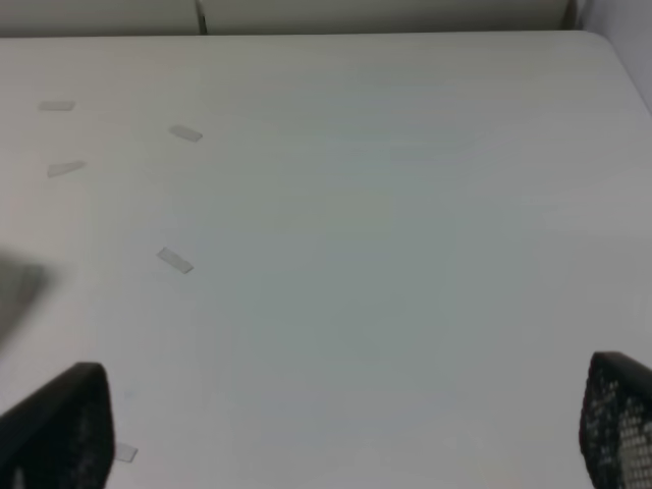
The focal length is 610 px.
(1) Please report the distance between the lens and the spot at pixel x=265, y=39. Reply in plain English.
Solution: Around 69.4cm.
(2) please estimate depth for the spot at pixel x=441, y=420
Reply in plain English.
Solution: 38.7cm, roughly.
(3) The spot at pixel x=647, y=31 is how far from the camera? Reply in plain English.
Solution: 60.6cm or so.
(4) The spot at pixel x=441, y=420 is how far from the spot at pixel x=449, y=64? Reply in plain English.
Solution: I'd say 40.6cm.
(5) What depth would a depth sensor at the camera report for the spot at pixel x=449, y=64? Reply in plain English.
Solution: 65.2cm, roughly.
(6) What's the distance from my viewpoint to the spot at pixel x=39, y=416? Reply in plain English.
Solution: I'd estimate 9.5cm.
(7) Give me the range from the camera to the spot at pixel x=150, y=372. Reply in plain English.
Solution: Around 41.2cm.
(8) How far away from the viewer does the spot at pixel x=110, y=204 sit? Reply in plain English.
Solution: Roughly 52.2cm from the viewpoint.
